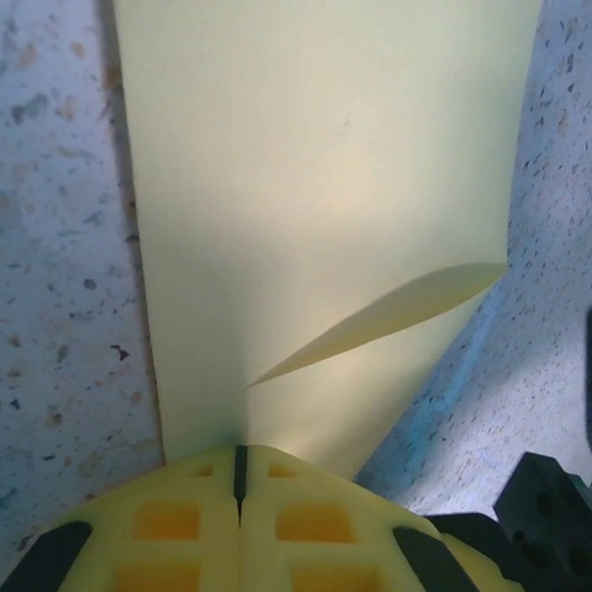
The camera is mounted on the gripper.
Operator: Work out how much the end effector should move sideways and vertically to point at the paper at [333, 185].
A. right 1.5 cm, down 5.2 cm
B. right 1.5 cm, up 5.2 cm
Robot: B
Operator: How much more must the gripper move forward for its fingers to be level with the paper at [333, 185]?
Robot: 1.5 cm
